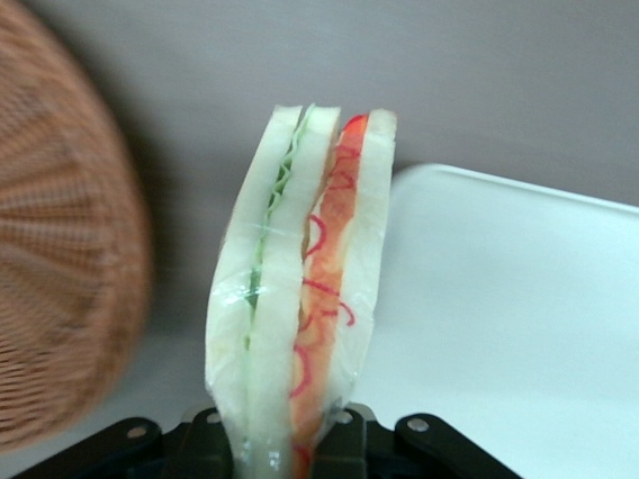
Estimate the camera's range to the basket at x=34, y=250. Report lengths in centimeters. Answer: 26.8 centimeters
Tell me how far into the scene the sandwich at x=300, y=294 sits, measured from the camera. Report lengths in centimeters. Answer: 12.1 centimeters
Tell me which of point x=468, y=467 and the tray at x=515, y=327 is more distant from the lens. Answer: The tray at x=515, y=327
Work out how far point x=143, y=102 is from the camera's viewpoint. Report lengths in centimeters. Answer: 24.6 centimeters
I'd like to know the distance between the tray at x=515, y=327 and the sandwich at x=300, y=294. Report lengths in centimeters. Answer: 21.5 centimeters
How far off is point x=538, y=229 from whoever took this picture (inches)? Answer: 10.4 inches
